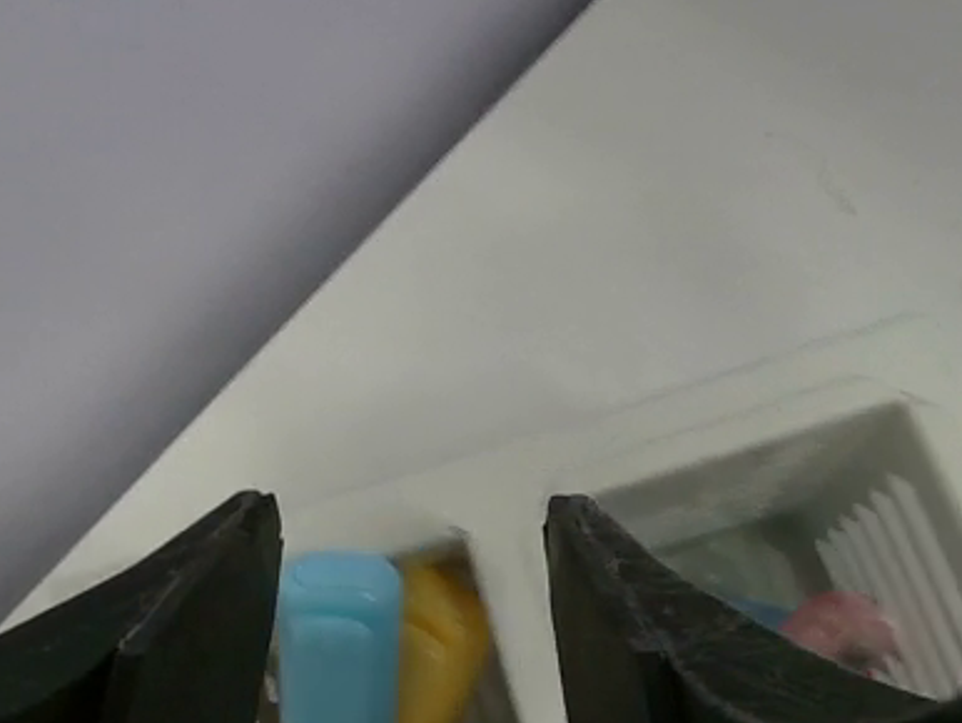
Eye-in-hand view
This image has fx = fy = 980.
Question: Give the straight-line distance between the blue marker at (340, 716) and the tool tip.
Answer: 58 mm

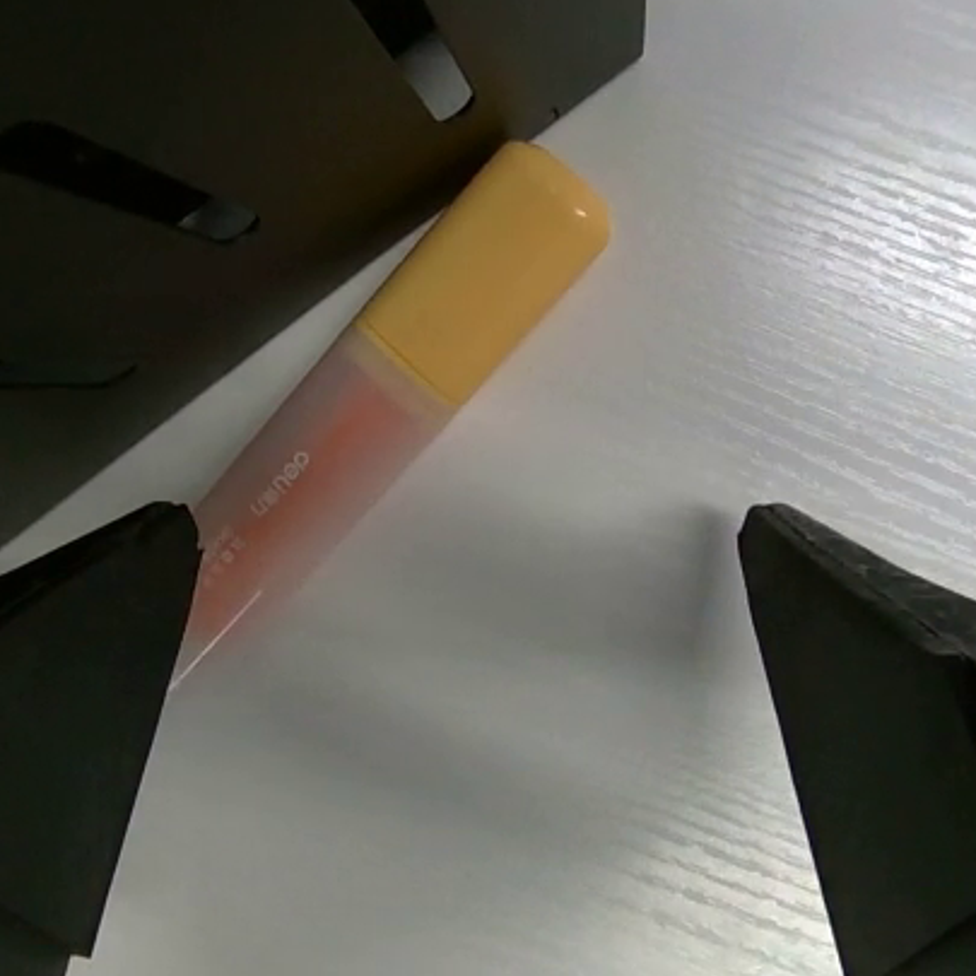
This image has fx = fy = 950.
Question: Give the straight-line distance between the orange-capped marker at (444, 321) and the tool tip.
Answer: 32 mm

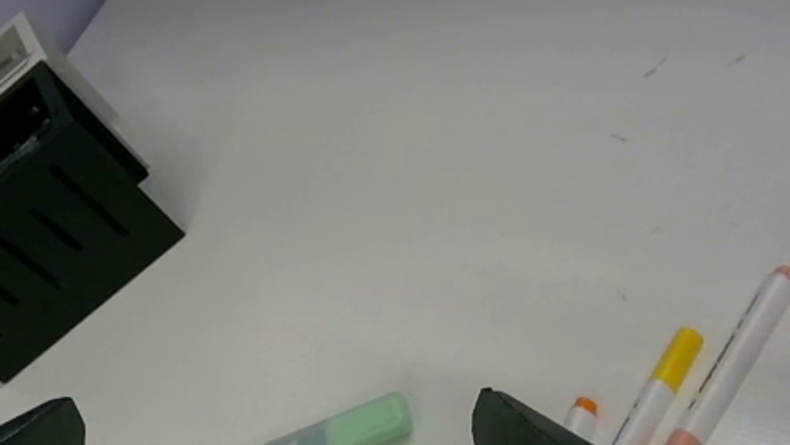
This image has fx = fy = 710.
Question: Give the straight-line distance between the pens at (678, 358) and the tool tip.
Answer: 242 mm

